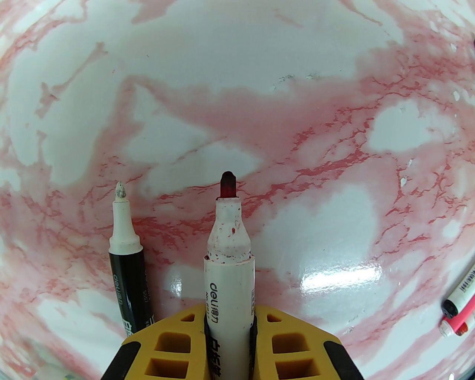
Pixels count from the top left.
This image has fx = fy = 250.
What is the white marker @ [229, 281]'s position relative to the fingertips, in the tool frame? Reply in plain English. To bring the fingertips to the white marker @ [229, 281], the gripper must move 5 millimetres to the right, 28 millimetres up and 12 millimetres back.
